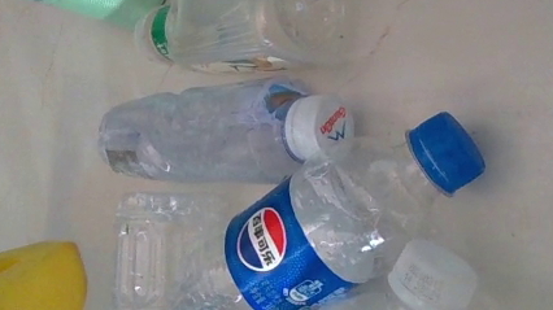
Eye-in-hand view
Suppose you trimmed away the left half of the picture. Would most of the white cap near (432, 282) remain?
Yes

If this photo were flipped top-to-bottom, on which side of centre would the blue cap near (444, 151) be: right or left?
Right

